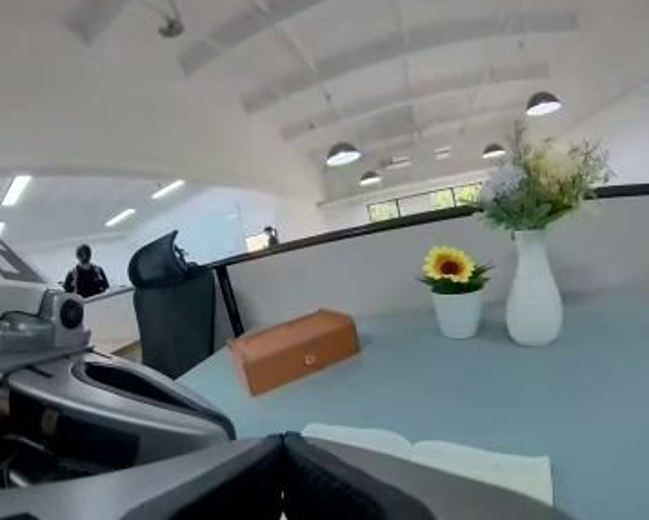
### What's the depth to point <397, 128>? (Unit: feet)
17.7 feet

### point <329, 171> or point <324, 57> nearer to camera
point <324, 57>

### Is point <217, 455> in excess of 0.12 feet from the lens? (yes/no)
yes

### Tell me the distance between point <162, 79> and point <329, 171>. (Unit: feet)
13.0 feet

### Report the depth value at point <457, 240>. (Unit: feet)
2.3 feet

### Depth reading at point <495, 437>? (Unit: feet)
0.8 feet

